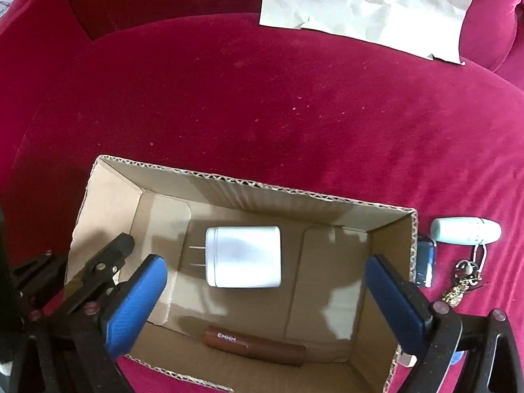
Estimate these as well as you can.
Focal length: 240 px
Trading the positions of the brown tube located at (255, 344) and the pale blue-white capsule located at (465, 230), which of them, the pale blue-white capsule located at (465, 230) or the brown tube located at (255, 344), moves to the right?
the brown tube
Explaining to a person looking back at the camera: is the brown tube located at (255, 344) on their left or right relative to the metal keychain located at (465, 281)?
right
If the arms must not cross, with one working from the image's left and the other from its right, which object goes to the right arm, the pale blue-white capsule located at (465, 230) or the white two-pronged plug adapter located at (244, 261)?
the pale blue-white capsule
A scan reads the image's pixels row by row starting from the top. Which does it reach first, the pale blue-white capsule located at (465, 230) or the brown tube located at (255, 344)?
the pale blue-white capsule
